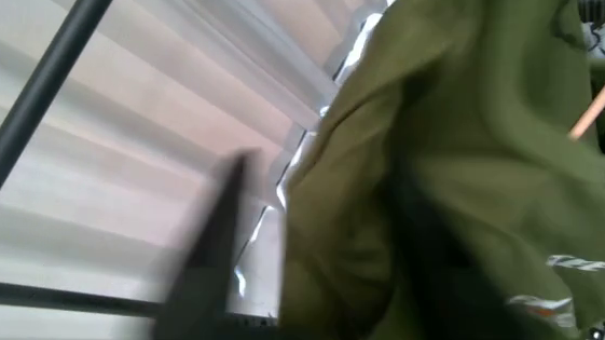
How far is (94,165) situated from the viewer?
3.412ft

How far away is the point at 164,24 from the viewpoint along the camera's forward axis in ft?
3.446

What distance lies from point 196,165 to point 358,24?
0.992 m

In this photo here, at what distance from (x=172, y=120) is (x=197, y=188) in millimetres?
284

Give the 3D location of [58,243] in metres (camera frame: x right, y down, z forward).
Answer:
(-0.740, 0.223, 1.019)

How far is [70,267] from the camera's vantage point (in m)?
1.035

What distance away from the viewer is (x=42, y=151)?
36.57 inches

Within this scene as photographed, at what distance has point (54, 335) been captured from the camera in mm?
1123

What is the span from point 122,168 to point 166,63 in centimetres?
37.0

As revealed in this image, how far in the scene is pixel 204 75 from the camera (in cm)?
119.7

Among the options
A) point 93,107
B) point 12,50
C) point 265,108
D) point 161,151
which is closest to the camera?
point 12,50

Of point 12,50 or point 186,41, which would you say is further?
point 186,41

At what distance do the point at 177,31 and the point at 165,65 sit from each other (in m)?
0.112

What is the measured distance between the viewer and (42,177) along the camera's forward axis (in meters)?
0.951

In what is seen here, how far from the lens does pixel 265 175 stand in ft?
5.115

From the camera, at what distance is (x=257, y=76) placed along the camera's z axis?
52.42 inches

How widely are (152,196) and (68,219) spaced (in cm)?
26.5

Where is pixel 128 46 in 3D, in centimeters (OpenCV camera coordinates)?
(-51.1, -36.2, 99.8)

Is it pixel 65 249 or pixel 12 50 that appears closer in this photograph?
pixel 12 50

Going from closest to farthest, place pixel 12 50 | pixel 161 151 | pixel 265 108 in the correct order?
pixel 12 50, pixel 161 151, pixel 265 108

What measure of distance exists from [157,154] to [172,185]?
13.9 cm

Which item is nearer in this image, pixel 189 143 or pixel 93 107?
pixel 93 107

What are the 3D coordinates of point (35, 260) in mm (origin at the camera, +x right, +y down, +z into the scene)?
(-772, 262, 964)
